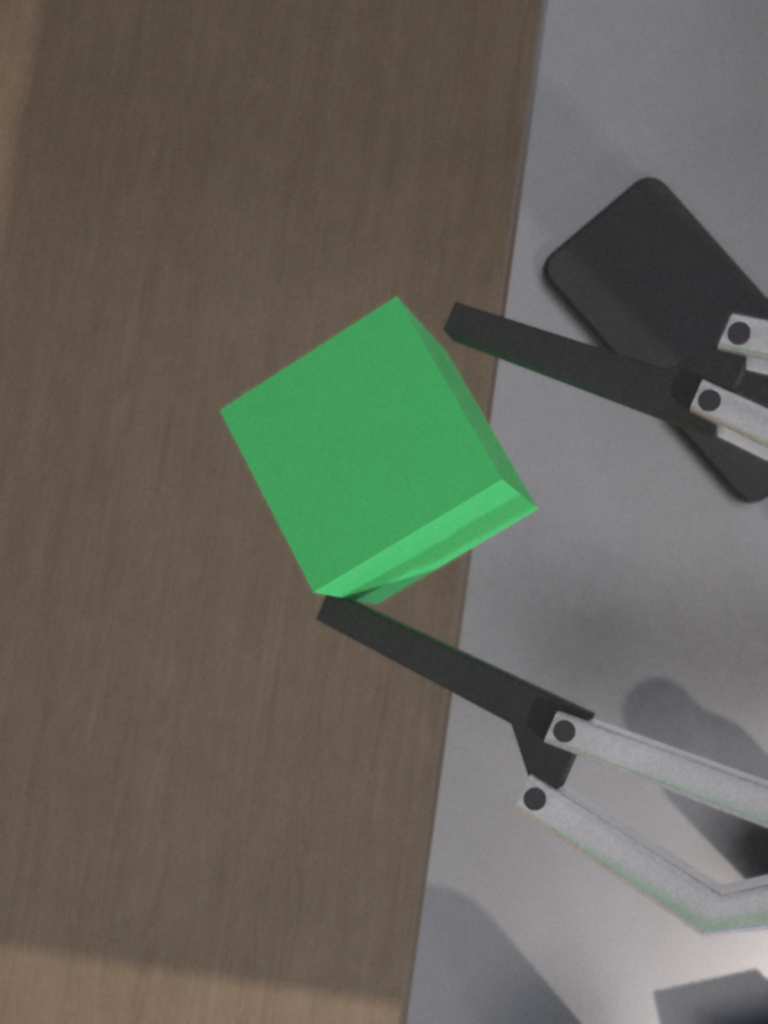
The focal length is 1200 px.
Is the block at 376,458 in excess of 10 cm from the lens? Yes.
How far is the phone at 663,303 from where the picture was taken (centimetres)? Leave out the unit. 53.9
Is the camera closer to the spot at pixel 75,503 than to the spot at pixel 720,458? No.
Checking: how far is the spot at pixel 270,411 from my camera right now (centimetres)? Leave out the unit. 25.4
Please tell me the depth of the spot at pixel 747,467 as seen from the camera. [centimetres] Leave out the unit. 53.4
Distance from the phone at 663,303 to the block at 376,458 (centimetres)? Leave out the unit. 33.0
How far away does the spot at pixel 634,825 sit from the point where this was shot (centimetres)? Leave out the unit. 53.0
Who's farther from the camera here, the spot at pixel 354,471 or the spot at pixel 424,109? spot at pixel 424,109
